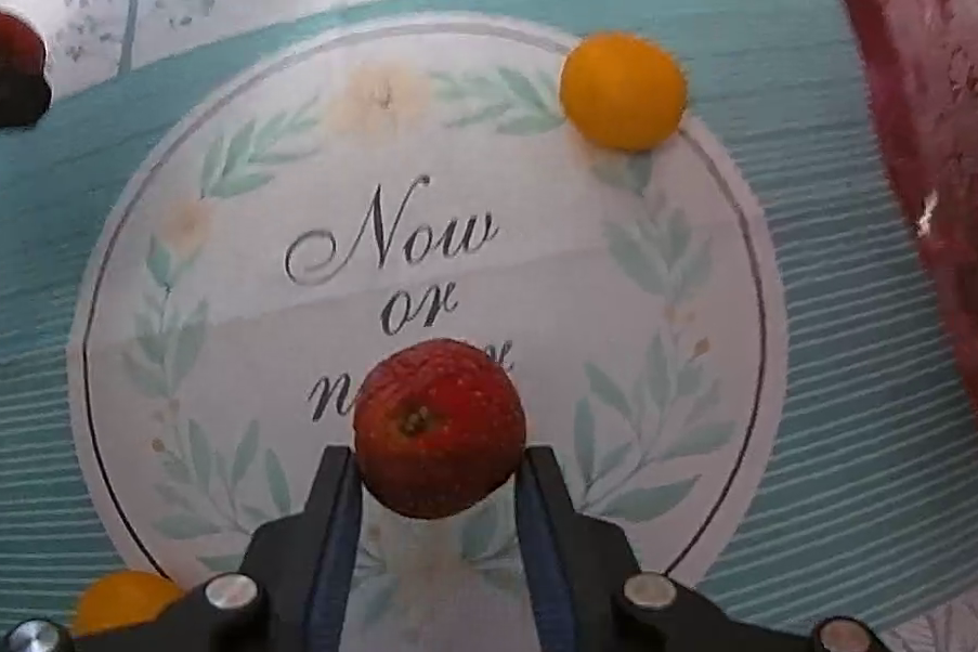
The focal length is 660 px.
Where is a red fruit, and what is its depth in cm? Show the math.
Position in the image: (437, 409)
Edge pixels: (356, 455), (518, 401)
Size in the image = √((518 - 356)² + (455 - 401)²) = 171 px
Real size ≈ 3.0 cm
Distance from the camera = focal length × real size / size in the image = 660 × 3.0 / 171 = 11.6 cm
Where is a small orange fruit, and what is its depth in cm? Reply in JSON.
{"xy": [624, 87], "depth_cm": 15.8}
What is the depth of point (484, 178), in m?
0.18
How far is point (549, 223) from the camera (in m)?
0.17
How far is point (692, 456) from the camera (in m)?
0.15
